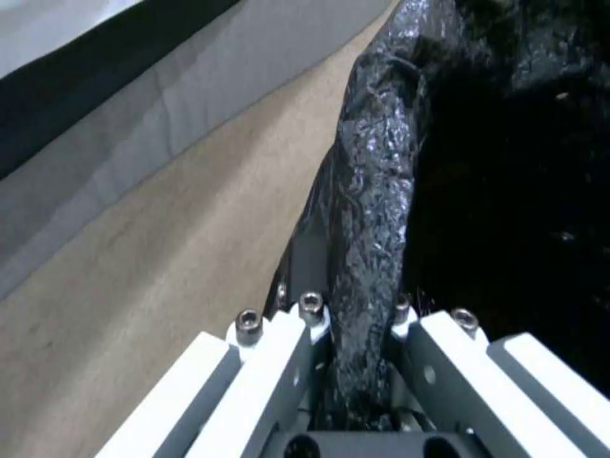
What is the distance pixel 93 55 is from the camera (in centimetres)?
31.1

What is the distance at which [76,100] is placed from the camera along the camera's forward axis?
325mm

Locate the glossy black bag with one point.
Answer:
(374,191)

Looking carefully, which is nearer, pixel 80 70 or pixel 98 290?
pixel 80 70

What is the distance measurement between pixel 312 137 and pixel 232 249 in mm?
251

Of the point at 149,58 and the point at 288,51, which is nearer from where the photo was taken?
the point at 149,58

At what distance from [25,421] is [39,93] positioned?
28.3cm

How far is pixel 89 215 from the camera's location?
1.553 feet

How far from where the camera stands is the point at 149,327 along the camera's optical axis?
0.42 metres

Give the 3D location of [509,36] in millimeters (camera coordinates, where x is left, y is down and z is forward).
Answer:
(-93, -66, 141)

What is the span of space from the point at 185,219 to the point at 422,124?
0.46m

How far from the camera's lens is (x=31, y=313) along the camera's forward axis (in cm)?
41.2

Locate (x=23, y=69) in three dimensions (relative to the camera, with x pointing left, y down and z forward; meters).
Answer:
(0.237, -0.100, 0.257)

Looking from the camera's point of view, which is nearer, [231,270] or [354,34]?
[231,270]

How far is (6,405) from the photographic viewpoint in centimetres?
36.2

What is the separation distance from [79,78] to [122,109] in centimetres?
12.8

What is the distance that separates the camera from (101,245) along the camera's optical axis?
47.0 cm

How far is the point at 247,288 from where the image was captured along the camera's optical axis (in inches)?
18.37
